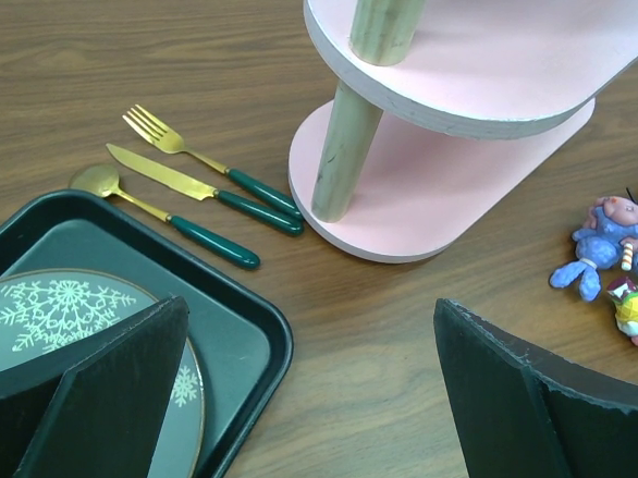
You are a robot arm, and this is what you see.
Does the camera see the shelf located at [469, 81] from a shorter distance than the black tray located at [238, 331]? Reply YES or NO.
YES
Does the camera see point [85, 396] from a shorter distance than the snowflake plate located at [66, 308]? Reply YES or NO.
YES
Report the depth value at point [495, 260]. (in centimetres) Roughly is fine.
Approximately 39 cm.
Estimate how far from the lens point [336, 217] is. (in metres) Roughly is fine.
Roughly 0.35 m.
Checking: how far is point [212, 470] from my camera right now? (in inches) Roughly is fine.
The depth is 11 in.
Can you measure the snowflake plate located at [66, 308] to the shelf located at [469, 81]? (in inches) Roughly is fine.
roughly 12 in
